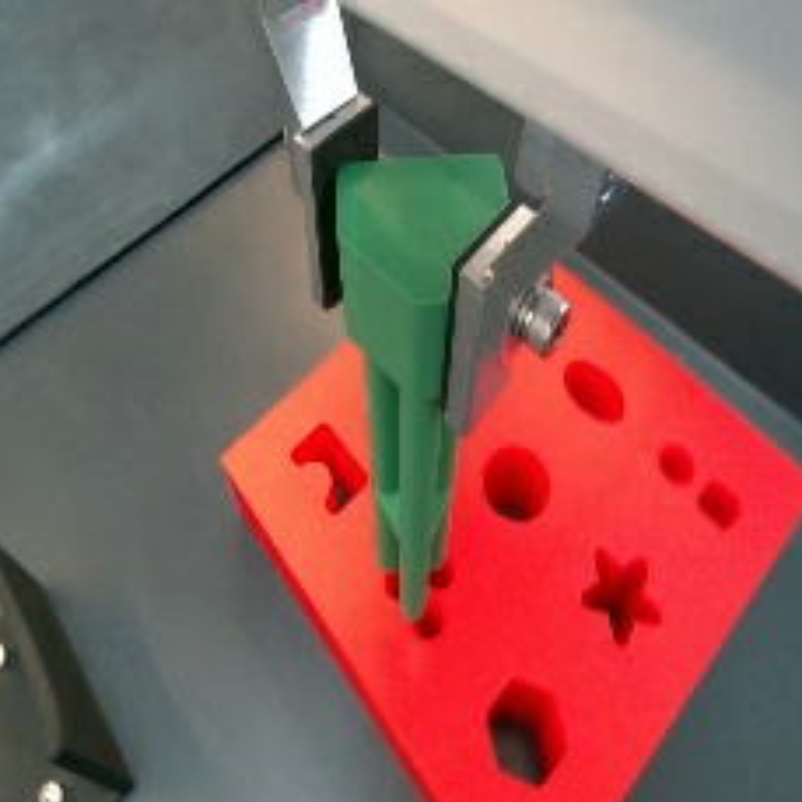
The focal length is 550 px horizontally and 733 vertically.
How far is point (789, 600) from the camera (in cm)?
30.7
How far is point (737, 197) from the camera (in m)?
0.06
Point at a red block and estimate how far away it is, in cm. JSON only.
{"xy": [614, 520], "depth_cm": 28.0}
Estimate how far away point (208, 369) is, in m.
0.40
